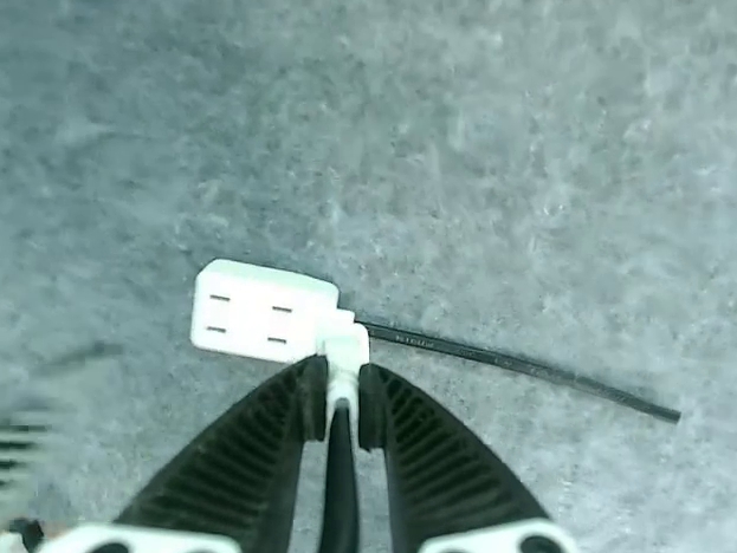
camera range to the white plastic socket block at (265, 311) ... 18.7 centimeters
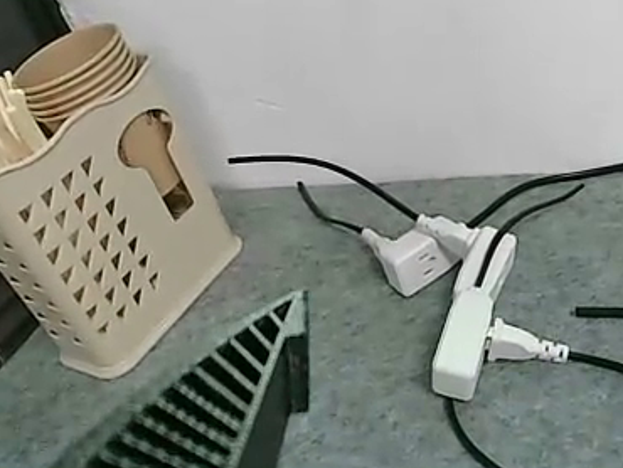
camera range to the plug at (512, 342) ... 36.9 centimeters
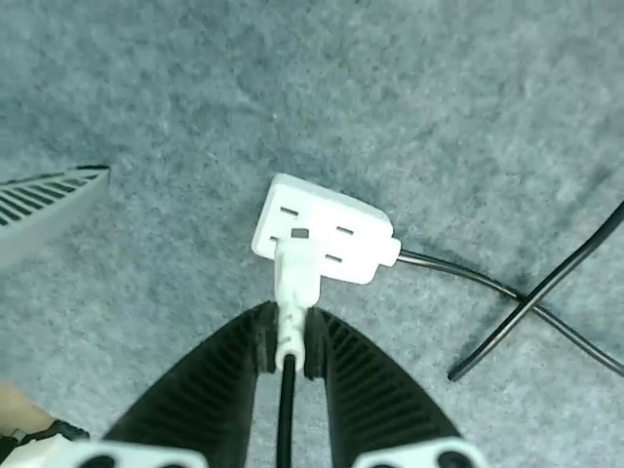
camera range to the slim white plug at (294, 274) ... 13.6 centimeters
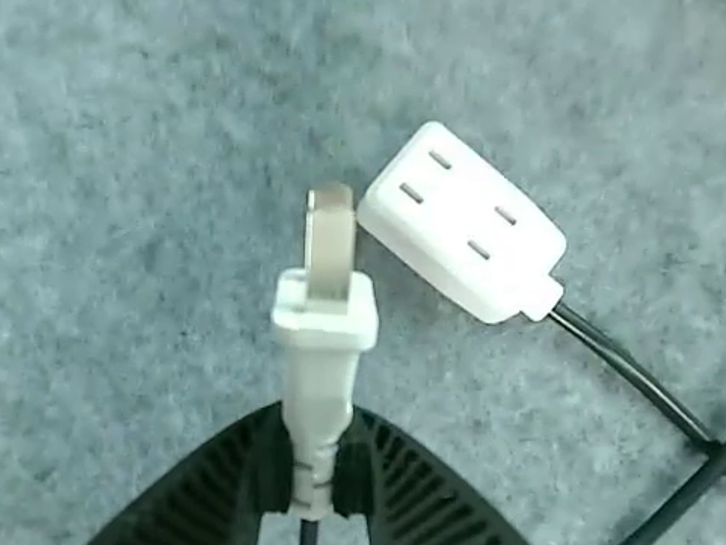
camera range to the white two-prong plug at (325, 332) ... 9.7 centimeters
